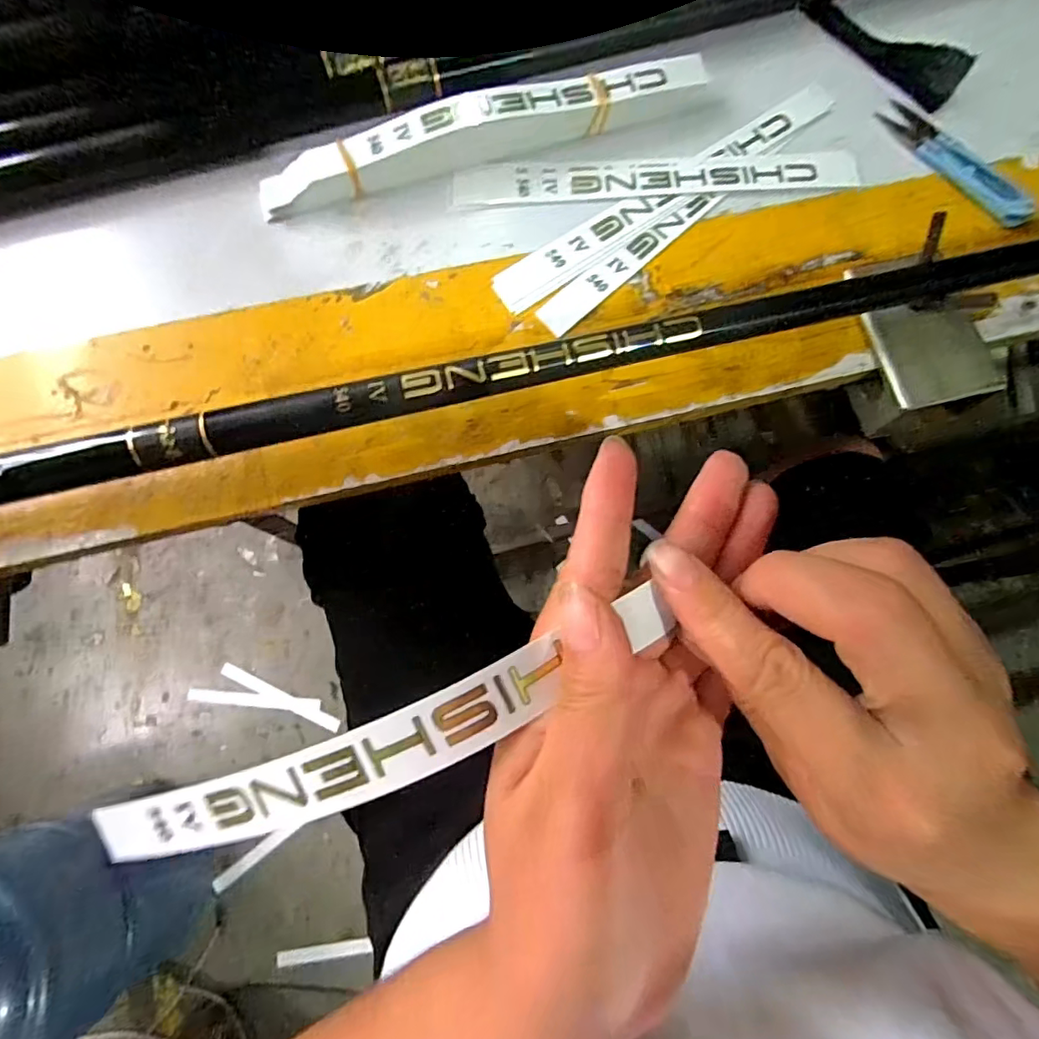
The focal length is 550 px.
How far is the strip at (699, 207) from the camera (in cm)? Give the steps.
Edges: (540, 324), (819, 88)
True size ~ 20.5 cm
Apparent size = sqrt((819 - 540)**2 + (324 - 88)**2) = 365 px
Distance from the camera = focal length * true size / apparent size = 550 * 20.5 / 365 = 30.9 cm
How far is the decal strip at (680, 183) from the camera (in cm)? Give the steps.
Edges: (452, 188), (858, 168)
True size ~ 23.0 cm
Apparent size = sqrt((858 - 452)**2 + (188 - 168)**2) = 406 px
Distance from the camera = focal length * true size / apparent size = 550 * 23.0 / 406 = 31.2 cm
